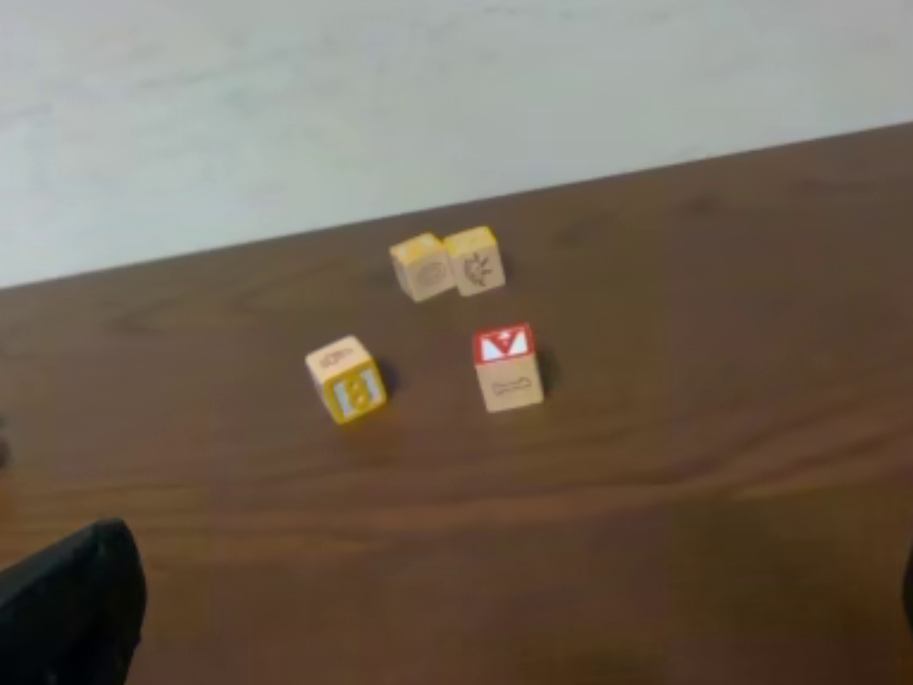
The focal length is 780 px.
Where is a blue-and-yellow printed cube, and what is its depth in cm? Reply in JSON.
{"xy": [342, 366], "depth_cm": 39.6}
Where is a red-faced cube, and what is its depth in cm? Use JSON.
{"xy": [501, 347], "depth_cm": 38.0}
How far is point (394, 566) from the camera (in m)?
0.32
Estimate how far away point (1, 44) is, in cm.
55.9
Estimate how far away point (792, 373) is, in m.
0.36
